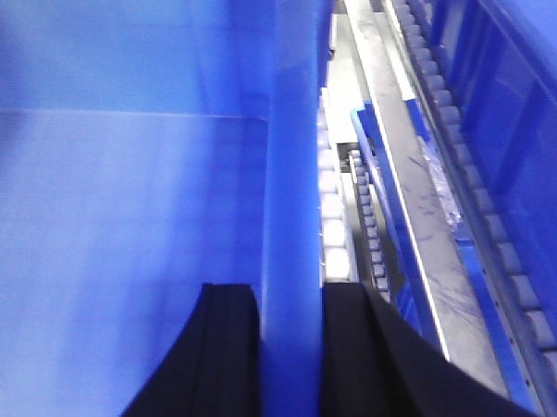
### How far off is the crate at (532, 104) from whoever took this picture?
14.9 inches.

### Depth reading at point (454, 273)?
Its depth is about 15.4 inches.

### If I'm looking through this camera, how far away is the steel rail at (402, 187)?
Depth: 18.1 inches.

